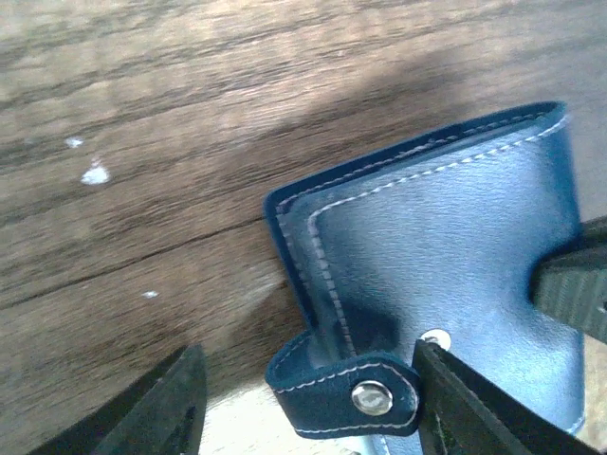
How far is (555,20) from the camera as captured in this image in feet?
0.421

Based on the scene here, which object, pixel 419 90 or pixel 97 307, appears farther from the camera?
pixel 419 90

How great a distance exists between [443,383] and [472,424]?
0.012 metres

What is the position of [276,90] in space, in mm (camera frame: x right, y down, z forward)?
(-8, -36, 95)

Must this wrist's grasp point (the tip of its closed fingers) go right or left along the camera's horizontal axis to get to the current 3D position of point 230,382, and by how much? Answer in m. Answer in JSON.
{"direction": "left", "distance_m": 0.022}

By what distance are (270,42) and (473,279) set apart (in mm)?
80

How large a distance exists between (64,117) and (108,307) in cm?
4.4

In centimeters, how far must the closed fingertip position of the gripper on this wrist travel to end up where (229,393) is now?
2.6

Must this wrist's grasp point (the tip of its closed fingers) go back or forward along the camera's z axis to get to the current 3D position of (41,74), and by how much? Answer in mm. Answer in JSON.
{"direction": "back", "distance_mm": 20}

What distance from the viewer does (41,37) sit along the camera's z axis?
7.4 cm

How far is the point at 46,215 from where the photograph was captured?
7.9 centimetres

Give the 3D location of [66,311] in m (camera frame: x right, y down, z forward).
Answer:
(-0.055, 0.018, 0.084)

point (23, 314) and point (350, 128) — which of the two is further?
point (350, 128)

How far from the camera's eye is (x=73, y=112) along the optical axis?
0.078 metres

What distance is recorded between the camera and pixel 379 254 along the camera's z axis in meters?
0.088

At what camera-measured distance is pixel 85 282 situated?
85 millimetres

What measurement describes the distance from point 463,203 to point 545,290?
3.7 cm

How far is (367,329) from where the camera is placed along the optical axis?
9.5cm

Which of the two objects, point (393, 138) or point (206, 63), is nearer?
point (206, 63)

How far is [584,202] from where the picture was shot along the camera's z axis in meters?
0.152

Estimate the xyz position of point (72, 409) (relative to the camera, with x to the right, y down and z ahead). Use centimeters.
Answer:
(-5.6, 4.3, 8.8)

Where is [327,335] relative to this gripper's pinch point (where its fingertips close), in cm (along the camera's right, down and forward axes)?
(0.5, -0.7, 0.4)

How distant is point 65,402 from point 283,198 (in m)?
0.071

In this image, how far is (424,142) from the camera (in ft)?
0.308
